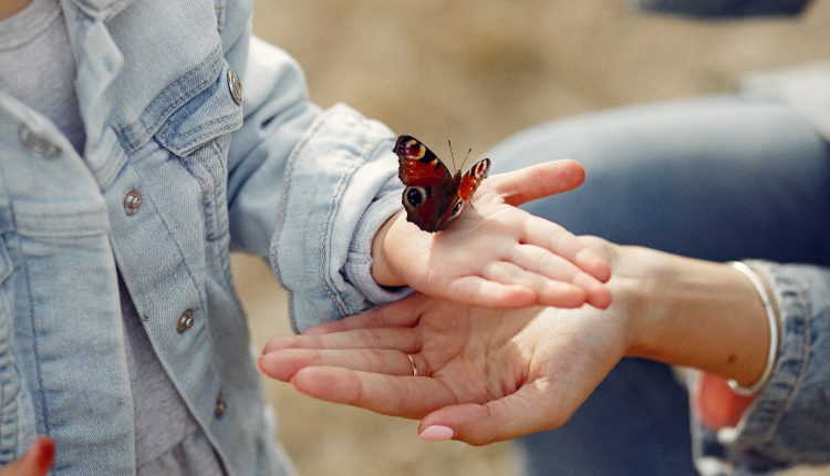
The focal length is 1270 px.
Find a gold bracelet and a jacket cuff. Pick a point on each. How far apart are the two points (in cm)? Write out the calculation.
Gold bracelet: pixel (771, 332), depth ≈ 62.3 cm
Jacket cuff: pixel (329, 211), depth ≈ 56.9 cm
Offset in the image plane ≈ 22.1 cm
Depth offset = 62.3 - 56.9 = 5.4 cm
Straight-line distance = sqrt(offset in the image plane^2 + depth offset^2) = sqrt(22.1^2 + 5.4^2) = 22.8 cm
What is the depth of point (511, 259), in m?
0.524
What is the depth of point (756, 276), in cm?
63.8
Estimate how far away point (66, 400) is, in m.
0.513
